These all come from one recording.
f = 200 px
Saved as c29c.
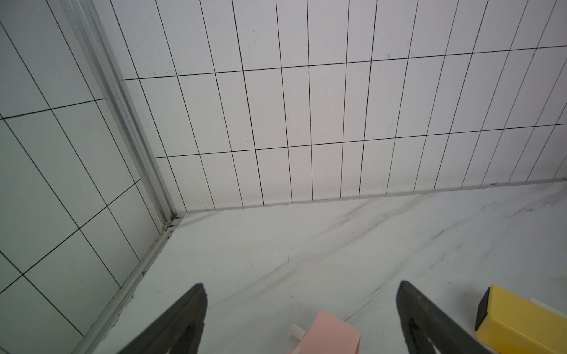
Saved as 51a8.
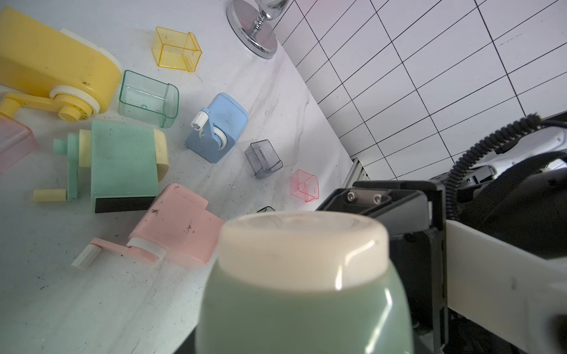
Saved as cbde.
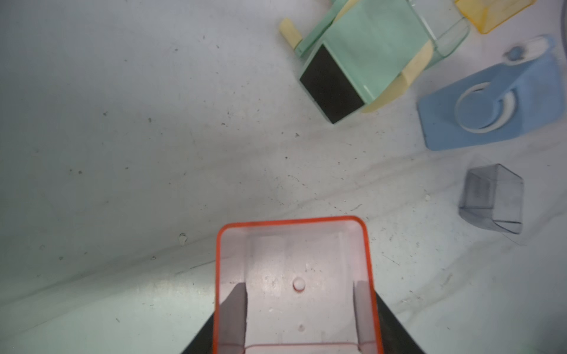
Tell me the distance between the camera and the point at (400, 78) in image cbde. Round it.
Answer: ~5 inches
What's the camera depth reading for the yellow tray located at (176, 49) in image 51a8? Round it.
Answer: ~12 inches
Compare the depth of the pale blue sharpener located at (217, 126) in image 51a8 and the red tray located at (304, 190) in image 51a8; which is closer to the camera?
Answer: the pale blue sharpener
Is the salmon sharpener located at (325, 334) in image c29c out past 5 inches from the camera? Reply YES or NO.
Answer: YES
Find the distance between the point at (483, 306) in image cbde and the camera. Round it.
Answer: ~10 inches
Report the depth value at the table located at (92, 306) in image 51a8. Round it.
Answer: ~7 inches
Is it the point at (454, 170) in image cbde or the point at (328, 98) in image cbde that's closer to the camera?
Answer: the point at (328, 98) in image cbde
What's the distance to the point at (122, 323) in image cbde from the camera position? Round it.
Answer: ~5 inches
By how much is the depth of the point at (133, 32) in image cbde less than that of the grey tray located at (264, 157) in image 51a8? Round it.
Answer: 11 inches
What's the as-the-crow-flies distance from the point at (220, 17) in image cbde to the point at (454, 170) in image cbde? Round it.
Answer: ~11 inches
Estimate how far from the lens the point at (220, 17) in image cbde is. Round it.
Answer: ~6 inches
